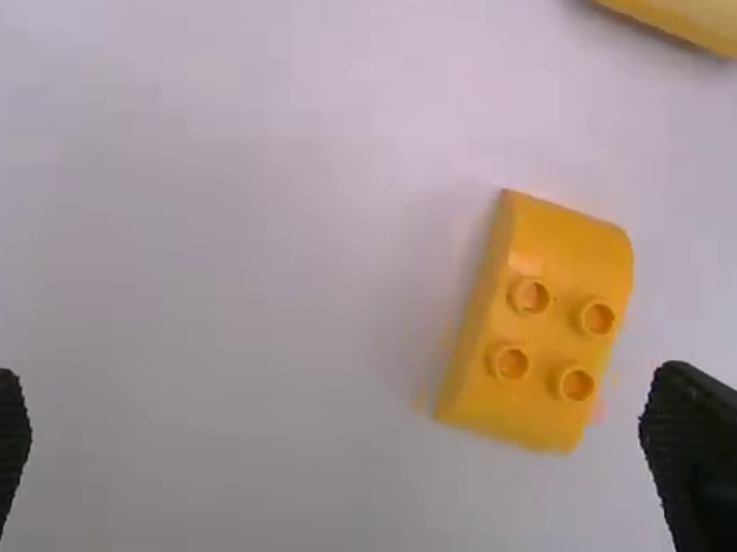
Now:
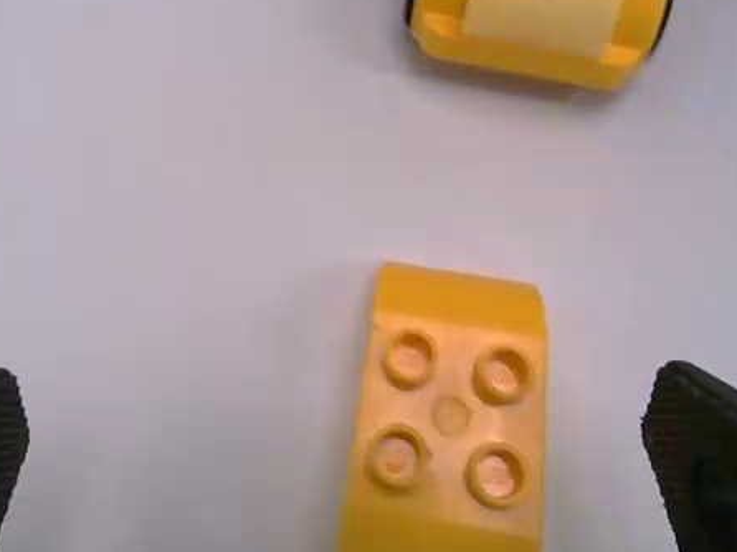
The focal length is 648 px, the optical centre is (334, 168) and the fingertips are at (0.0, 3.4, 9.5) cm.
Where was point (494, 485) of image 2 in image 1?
[570, 391]
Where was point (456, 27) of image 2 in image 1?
out of view
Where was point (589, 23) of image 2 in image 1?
out of view
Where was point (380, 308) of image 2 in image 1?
[511, 251]
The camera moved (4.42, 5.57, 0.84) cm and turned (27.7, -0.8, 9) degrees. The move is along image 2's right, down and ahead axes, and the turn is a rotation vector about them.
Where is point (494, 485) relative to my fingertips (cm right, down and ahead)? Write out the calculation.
In image 1: (570, 391)
Lens distortion: small
Without the rotation = (570, 391) rotated by (-27.7, 0.8, -9) degrees = (741, 791)
Disparity in y = 791 - 485 = 306 px
Pixels from centre = 791 - 168 = 623 px
Depth = (focal length × move down - pixels from centre × move ahead) / disparity = (648 × 5.57 - 623 × 0.84) / 306 = (3609.36 - 523.32) / 306 = 3086.04 / 306 = 10.1 cm
Right of the camera = (x - centre x) × depth / focal length = (494 - 334) × 10.1 / 648 = 2.5 cm
Down from the camera = (y - centre y) × depth / focal length = (485 - 168) × 10.1 / 648 = 4.9 cm
Offset = (right, down, depth) - fingertips = (2.5, 4.9, 10.1) - (0.0, 3.4, 9.5) = (2.5, 1.5, 0.6) cm
If I closed now, would that point be between the fingertips? maybe
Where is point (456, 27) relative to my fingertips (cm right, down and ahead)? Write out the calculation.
In image 1: out of view, so can't triangulate
Depth ≈ 15.1 cm
Right of the camera = (x - centre x) × depth / focal length = (456 - 334) × 15.1 / 648 = 2.8 cm
Down from the camera = (y - centre y) × depth / focal length = (27 - 168) × 15.1 / 648 = -3.3 cm
Offset = (right, down, depth) - fingertips = (2.8, -3.3, 15.1) - (0.0, 3.4, 9.5) = (2.8, -6.7, 5.6) cm
If I closed now, would that point be between the fingertips? no
